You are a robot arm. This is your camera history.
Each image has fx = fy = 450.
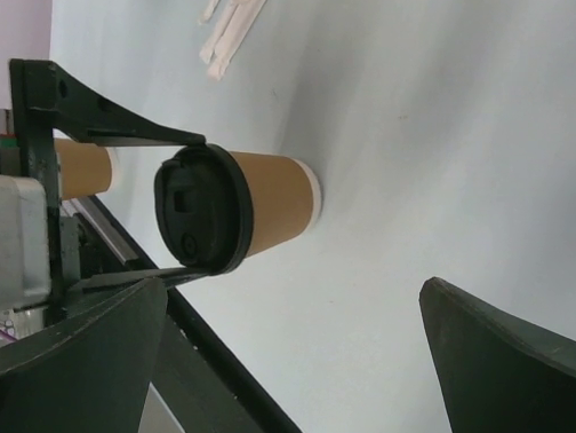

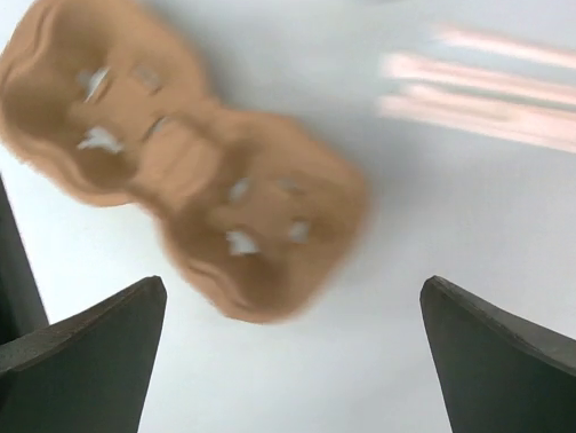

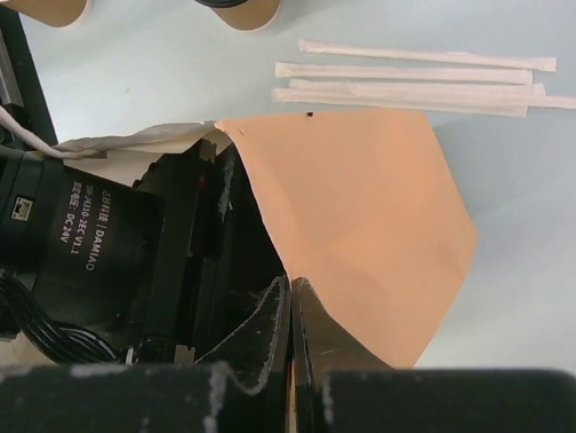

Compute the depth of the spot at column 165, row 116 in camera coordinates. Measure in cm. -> approx. 47.7 cm
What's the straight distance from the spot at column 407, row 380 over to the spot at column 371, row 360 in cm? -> approx. 5.0 cm
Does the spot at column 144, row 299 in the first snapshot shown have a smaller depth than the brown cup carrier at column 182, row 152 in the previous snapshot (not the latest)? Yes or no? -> yes
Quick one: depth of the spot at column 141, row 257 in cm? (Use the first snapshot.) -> approx. 58.2 cm
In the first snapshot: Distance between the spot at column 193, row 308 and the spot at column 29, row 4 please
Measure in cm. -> approx. 56.0 cm
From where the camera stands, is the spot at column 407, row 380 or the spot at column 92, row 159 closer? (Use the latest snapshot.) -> the spot at column 407, row 380
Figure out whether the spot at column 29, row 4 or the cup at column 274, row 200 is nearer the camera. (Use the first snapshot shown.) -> the cup at column 274, row 200
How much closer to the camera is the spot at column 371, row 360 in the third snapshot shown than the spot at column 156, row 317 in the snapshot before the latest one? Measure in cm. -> 6.0 cm
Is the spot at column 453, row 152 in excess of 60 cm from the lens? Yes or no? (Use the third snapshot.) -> no
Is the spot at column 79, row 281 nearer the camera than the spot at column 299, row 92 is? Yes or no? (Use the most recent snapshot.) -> yes
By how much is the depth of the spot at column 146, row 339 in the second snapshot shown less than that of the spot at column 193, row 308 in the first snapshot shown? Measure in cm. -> 37.7 cm
